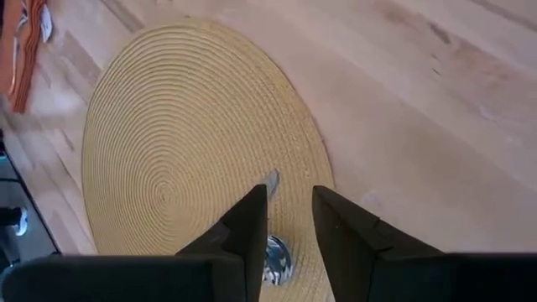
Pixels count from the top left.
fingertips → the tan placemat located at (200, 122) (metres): 0.179
